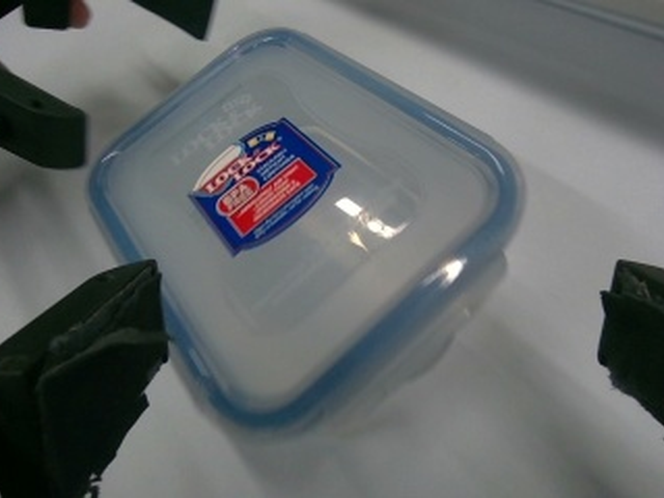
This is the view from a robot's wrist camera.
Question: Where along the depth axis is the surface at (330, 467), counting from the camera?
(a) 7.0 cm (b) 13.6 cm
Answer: (b) 13.6 cm

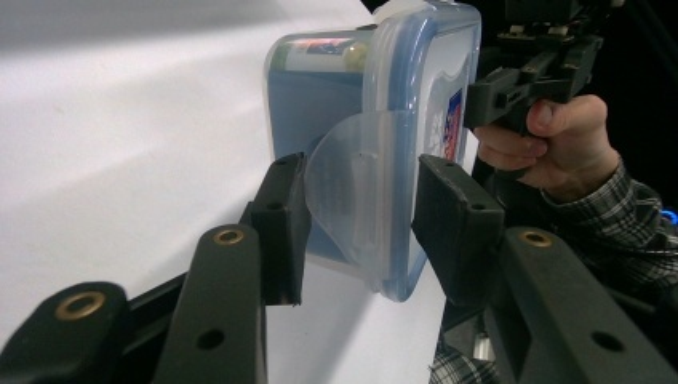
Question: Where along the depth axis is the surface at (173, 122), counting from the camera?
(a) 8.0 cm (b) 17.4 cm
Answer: (b) 17.4 cm

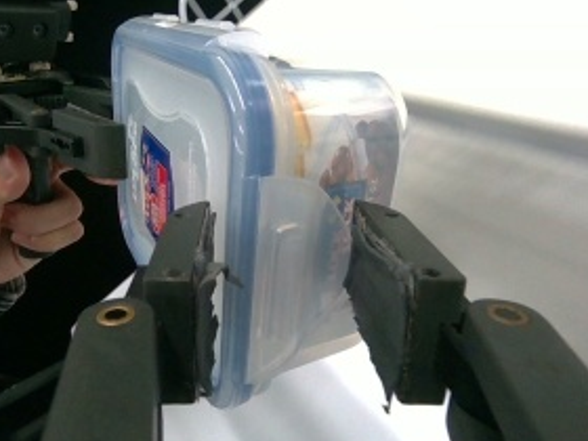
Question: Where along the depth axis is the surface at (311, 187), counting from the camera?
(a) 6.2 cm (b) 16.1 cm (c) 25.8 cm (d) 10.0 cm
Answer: (d) 10.0 cm

